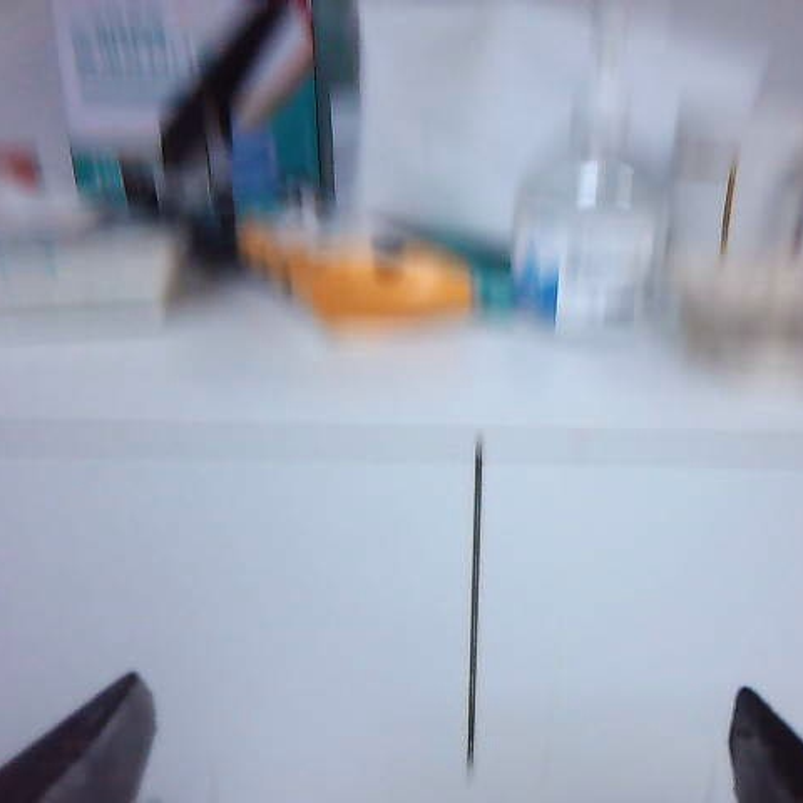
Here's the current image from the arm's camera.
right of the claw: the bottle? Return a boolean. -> true
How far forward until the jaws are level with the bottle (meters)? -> 0.316
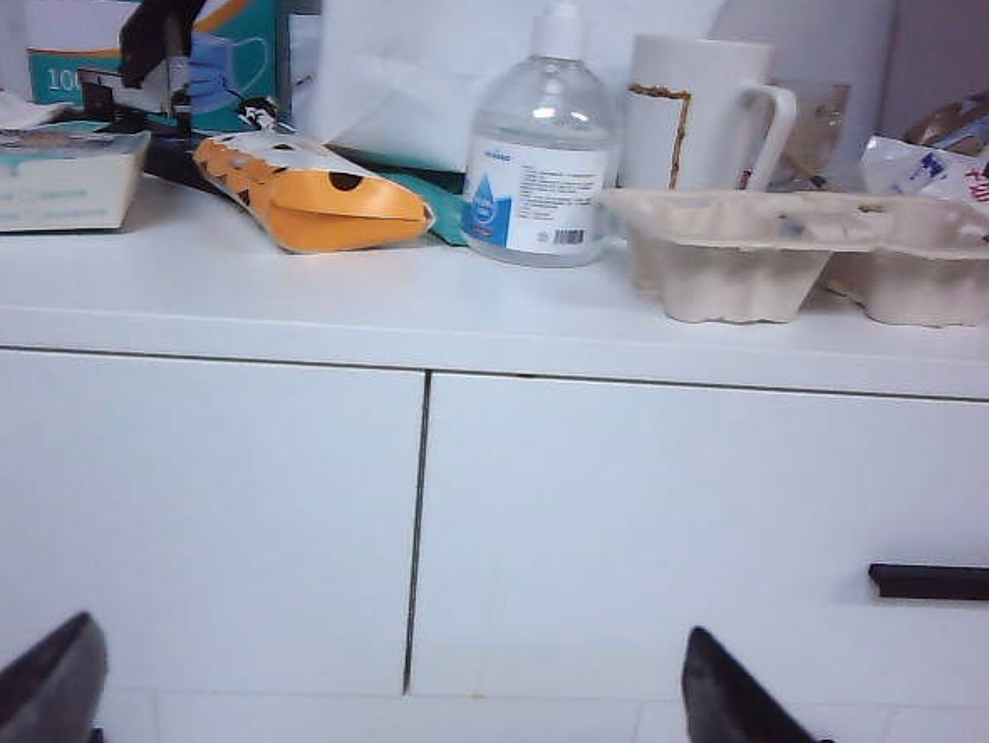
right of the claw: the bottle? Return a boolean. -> true
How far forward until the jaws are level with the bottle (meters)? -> 0.331
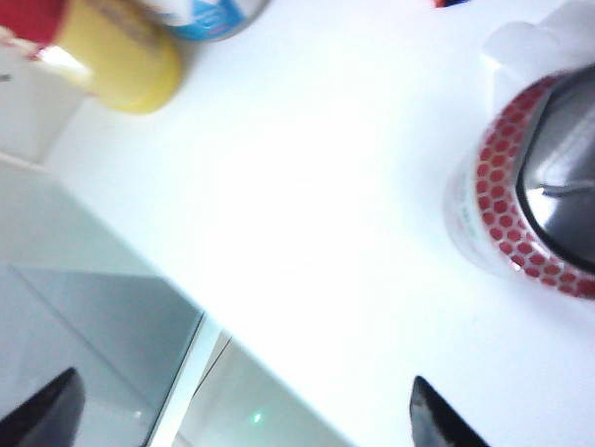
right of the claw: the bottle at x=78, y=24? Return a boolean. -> false
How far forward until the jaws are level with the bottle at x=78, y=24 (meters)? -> 0.165
